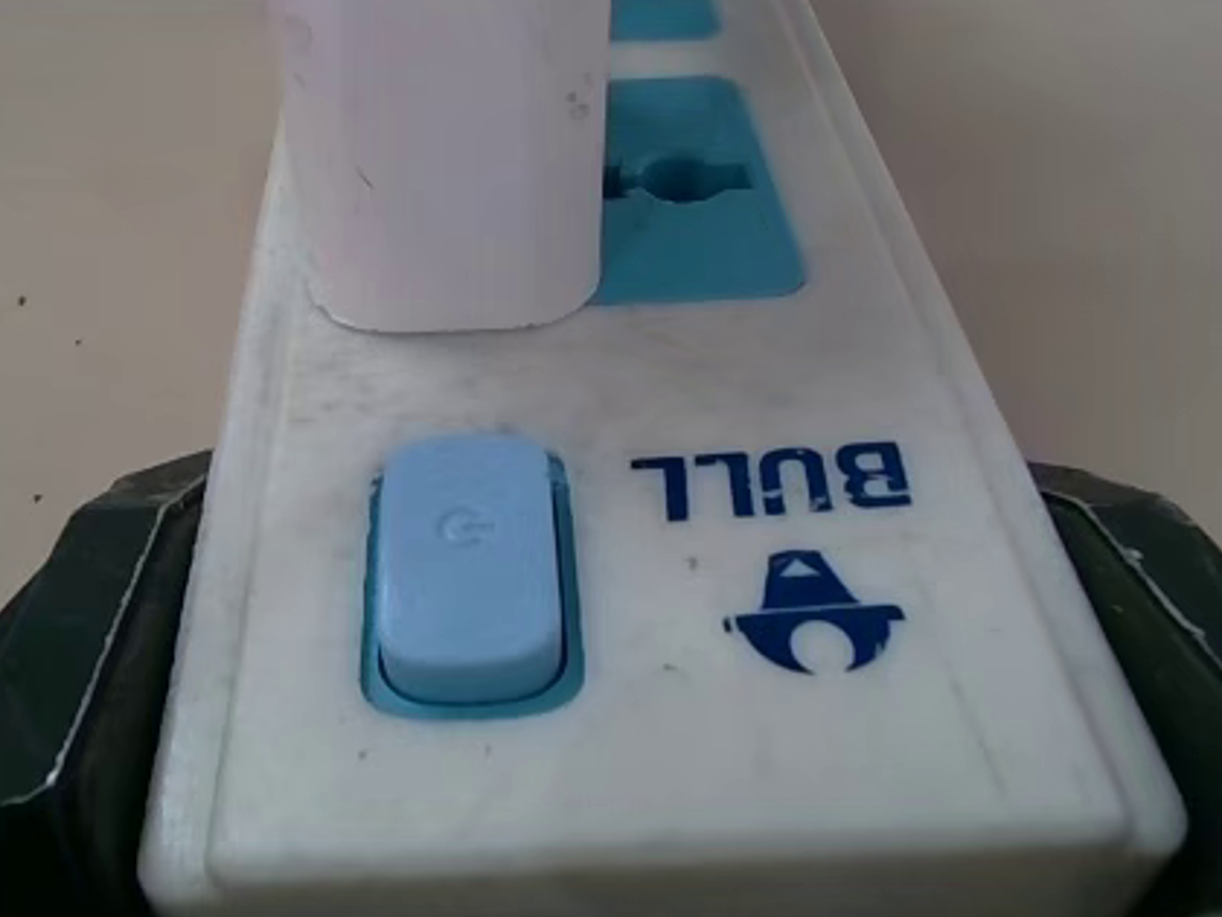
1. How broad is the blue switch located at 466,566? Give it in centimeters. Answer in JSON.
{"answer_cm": 1.2}
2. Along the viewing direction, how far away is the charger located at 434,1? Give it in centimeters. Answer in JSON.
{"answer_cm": 7.6}
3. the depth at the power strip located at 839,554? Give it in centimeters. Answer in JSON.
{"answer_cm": 7.3}
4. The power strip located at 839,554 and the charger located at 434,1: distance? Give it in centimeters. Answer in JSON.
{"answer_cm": 4.4}
